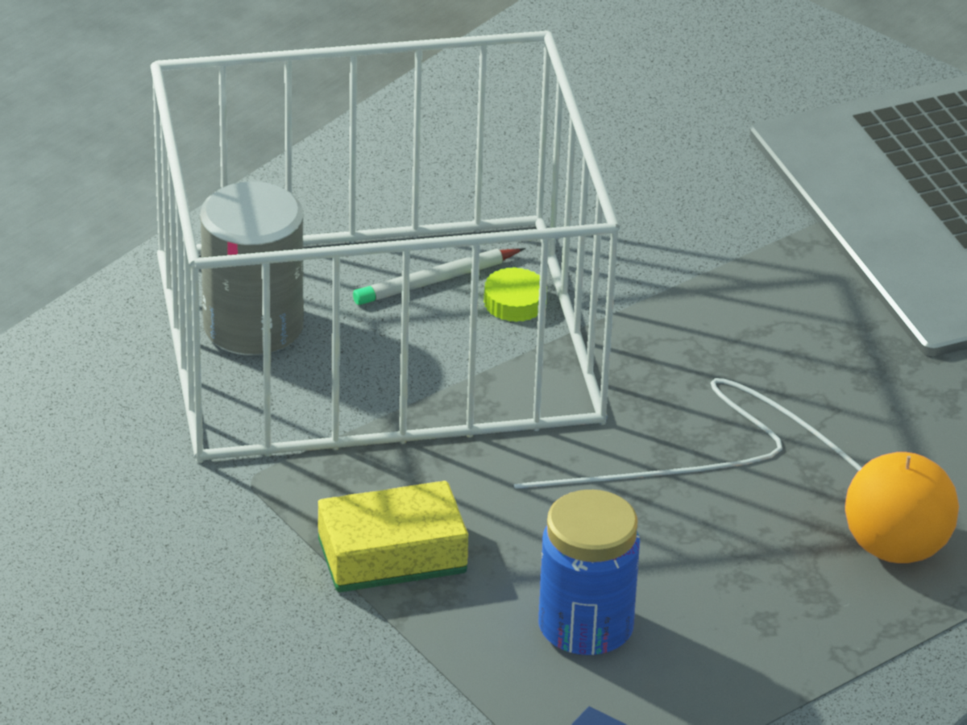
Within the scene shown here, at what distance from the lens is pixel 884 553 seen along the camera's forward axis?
2490 mm

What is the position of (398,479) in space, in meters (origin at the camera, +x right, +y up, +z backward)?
(-0.060, -0.083, -2.572)

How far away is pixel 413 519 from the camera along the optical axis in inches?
97.83

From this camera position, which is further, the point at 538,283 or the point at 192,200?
the point at 192,200

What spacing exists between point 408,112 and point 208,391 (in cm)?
38.3

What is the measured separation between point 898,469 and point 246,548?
449 mm

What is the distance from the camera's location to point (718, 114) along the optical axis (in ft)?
9.625

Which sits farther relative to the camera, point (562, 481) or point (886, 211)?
point (886, 211)

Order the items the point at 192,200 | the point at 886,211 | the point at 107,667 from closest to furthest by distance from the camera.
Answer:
the point at 107,667 < the point at 886,211 < the point at 192,200

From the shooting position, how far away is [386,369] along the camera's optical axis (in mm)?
2669

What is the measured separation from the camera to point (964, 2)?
4274 mm

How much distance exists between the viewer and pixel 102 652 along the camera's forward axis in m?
2.428

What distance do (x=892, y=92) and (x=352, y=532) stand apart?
2.331 ft

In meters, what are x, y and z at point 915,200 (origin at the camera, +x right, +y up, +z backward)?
(0.335, 0.125, -2.828)

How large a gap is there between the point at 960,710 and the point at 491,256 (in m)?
0.559

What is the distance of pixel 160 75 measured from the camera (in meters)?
2.639

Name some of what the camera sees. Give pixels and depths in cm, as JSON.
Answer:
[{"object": "cap", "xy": [512, 294], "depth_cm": 271.7}]

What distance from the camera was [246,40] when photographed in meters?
4.168
